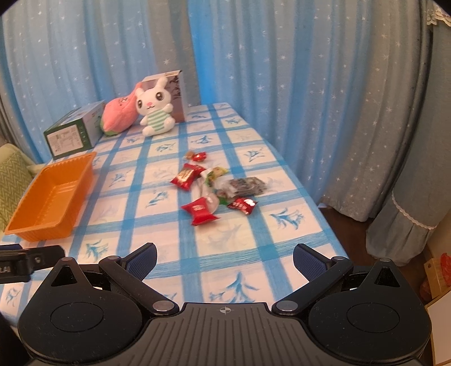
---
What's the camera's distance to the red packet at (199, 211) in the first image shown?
35.6 cm
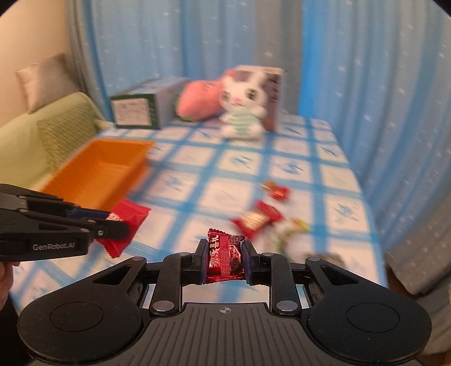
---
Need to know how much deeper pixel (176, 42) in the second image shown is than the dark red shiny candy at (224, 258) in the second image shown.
63.0 cm
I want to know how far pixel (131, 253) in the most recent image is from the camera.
30.7 cm
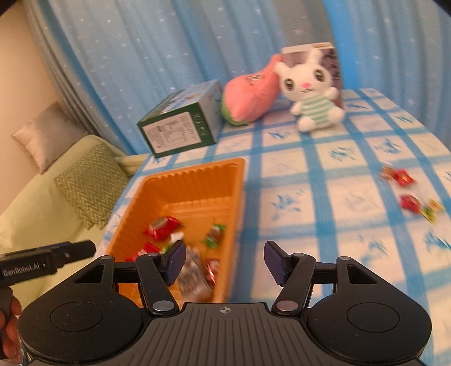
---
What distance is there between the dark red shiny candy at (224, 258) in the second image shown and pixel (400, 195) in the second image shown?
95.3 cm
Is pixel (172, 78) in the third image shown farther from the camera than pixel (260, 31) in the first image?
yep
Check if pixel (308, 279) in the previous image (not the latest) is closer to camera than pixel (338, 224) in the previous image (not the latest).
yep
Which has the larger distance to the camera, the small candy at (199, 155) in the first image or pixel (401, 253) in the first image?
pixel (401, 253) in the first image
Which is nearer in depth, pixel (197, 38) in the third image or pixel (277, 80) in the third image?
pixel (277, 80) in the third image
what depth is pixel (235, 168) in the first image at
48.6 cm
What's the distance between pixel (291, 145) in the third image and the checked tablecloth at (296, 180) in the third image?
11.6 cm
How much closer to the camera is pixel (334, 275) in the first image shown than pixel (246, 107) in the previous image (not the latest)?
43.7 cm
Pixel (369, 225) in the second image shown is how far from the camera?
32.9 cm
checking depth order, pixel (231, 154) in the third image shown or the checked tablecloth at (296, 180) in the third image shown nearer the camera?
the checked tablecloth at (296, 180) in the third image shown
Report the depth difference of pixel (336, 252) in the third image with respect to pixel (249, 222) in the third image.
-9.0 cm
